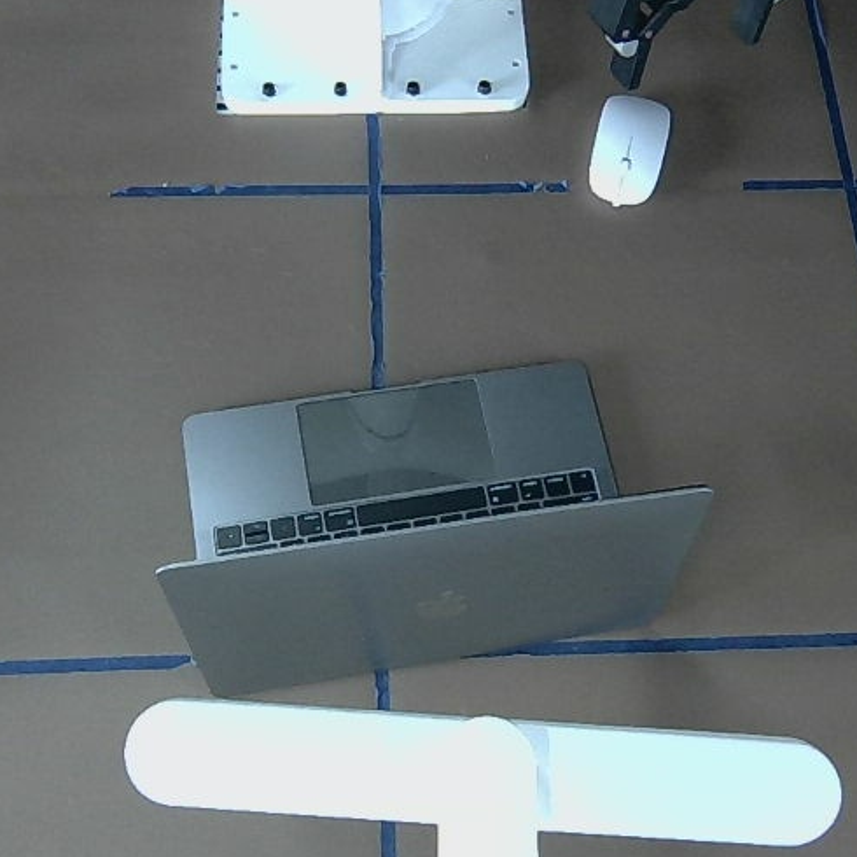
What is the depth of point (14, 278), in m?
0.950
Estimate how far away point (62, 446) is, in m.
0.888
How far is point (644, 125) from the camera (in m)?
1.009
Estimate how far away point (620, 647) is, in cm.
84.5
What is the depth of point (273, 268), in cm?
96.3
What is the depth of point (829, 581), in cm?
87.7
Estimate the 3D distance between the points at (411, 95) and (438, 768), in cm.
71.6
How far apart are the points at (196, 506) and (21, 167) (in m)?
0.349
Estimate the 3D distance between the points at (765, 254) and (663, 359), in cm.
13.6
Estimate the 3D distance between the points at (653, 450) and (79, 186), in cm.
51.0
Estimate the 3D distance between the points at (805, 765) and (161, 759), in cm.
24.7
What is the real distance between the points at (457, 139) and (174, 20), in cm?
28.1
